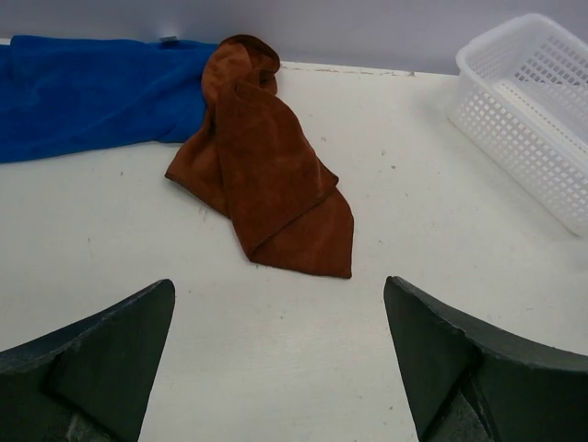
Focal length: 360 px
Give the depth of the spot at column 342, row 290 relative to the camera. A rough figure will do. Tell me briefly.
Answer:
Close to 16 inches.
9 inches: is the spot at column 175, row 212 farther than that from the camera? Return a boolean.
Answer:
True
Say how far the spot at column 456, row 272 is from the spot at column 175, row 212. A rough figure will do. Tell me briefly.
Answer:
approx 14 inches
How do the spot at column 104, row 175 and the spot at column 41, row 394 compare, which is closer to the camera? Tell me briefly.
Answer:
the spot at column 41, row 394
